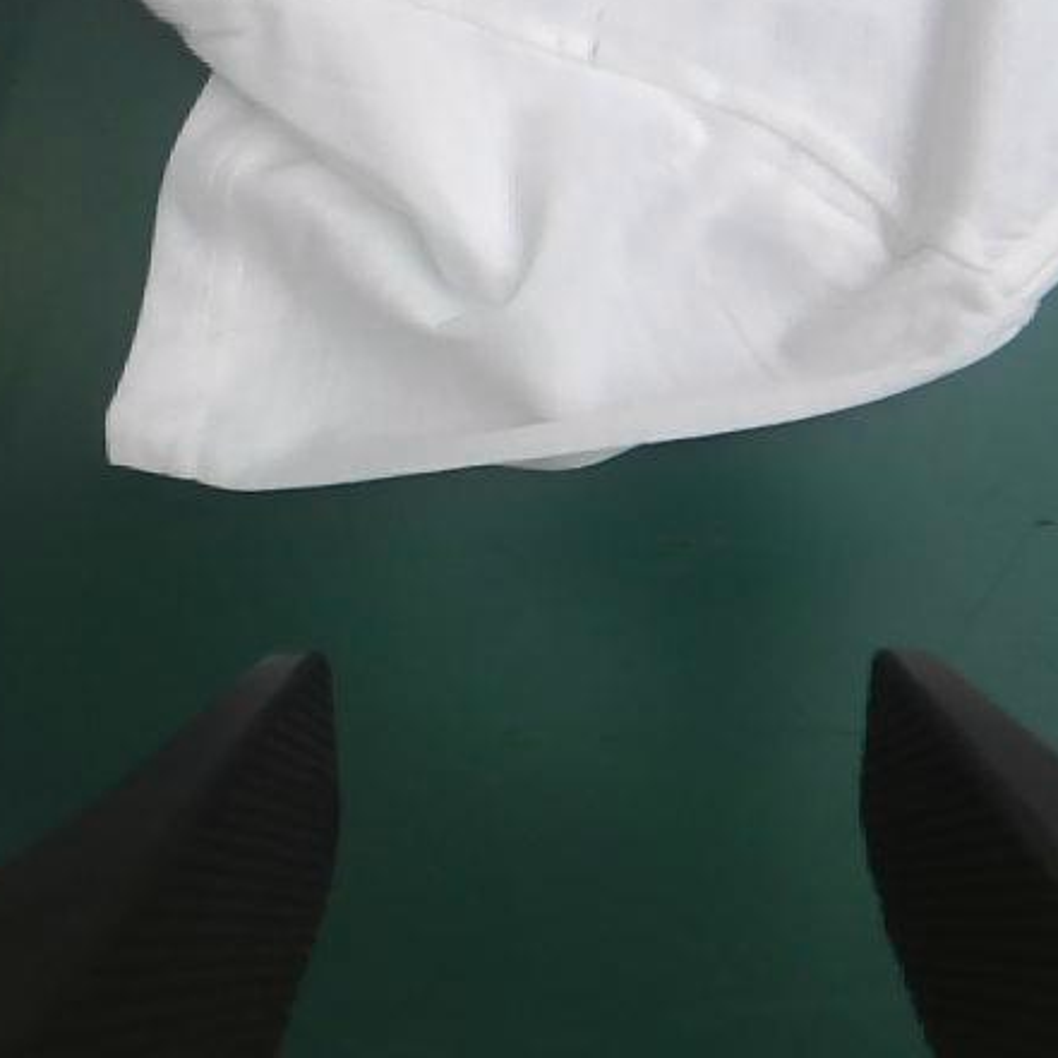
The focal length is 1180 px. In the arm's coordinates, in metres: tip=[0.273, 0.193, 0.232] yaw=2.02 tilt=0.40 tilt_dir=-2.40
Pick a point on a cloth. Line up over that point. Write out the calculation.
Cloth: at (567, 183)
Going straight down, the gripper lands at: (659, 579)
Error right in the picture ≈ -0.021 m
Error up in the picture ≈ 0.088 m
Picture right, in the arm's axes = (cos(yaw), sin(yaw)) = (cos(2.02), sin(2.02)) = (-0.434, 0.901)
Picture up, in the arm's axes = (-sin(yaw), cos(yaw)) = (-0.901, -0.434)
Move = error right · picture right + error up · picture up = -0.021 · (-0.434, 0.901) + 0.088 · (-0.901, -0.434) = (-0.070, -0.057) m
New position = tip + move = (0.273, 0.193) + (-0.070, -0.057) = (0.203, 0.136) m
Distance to move = √((-0.070)² + (-0.057)²) = 0.090 m
Lined up before moving (within 0.02 m)? 0.090 ≥ 0.02, so no
